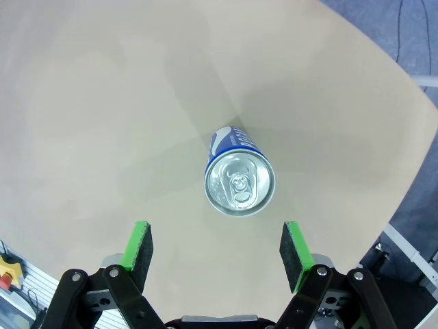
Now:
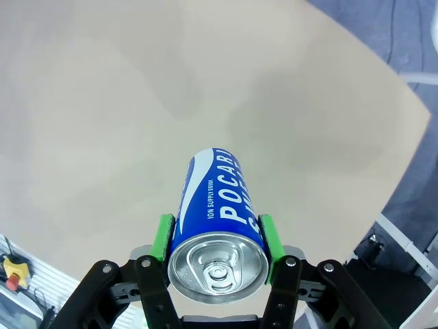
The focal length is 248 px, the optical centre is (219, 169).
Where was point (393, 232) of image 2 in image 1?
[399, 241]
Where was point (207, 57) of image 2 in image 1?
[199, 48]
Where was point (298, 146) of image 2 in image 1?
[299, 145]
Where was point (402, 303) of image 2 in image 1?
[407, 314]
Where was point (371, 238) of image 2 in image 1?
[376, 246]
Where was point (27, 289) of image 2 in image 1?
[20, 289]
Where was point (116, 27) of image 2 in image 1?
[105, 18]
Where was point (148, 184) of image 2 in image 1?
[135, 183]
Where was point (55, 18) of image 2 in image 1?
[47, 10]
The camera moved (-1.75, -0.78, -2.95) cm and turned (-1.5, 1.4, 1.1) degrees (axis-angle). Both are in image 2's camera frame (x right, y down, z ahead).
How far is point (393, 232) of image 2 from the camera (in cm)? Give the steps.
In image 1: (399, 241)
Lens distortion: too large to triangulate
Depth ≈ 113.5 cm
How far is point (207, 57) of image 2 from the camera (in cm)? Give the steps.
In image 1: (199, 48)
Lens distortion: too large to triangulate
Depth ≈ 29.4 cm
